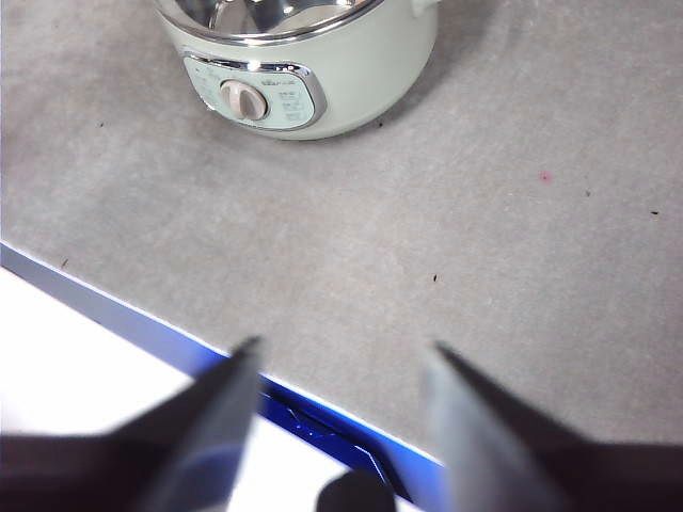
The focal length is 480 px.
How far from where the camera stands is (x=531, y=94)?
0.453 m

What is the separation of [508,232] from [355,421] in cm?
20.0

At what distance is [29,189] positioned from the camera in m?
0.496

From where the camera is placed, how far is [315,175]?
0.456 meters

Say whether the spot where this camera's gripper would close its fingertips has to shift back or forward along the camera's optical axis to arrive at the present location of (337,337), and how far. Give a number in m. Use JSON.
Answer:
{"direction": "forward", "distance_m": 0.262}

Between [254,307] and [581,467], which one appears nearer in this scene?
[581,467]

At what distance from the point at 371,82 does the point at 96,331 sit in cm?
32.0

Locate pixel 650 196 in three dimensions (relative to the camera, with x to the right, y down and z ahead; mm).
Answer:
(248, -48, 399)

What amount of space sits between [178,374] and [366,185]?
23.2cm

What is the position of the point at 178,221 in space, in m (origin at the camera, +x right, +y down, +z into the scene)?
(-0.163, -0.032, 0.458)

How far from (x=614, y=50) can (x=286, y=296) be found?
383 mm

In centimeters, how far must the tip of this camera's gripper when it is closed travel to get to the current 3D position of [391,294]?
27.1

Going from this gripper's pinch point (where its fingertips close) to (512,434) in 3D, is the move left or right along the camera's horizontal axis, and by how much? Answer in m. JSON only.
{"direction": "right", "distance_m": 0.028}

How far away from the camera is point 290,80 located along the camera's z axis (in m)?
0.366

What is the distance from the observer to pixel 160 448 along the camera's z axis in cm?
6.8

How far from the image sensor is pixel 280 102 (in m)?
0.388

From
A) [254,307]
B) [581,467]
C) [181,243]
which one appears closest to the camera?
[581,467]

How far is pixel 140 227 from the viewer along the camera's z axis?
46.1cm

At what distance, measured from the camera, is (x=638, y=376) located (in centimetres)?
35.1

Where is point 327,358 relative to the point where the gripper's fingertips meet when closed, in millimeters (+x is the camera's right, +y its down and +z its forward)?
(-19, 59, 256)

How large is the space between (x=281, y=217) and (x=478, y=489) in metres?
0.373

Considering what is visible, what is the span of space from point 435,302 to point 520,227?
97 millimetres

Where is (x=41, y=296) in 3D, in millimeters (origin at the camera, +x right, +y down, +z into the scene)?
(-285, 38, 446)

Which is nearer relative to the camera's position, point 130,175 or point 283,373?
point 283,373

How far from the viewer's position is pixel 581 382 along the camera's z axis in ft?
1.165

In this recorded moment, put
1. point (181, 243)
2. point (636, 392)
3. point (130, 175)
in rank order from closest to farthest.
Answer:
point (636, 392) → point (181, 243) → point (130, 175)

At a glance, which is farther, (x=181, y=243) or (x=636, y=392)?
(x=181, y=243)
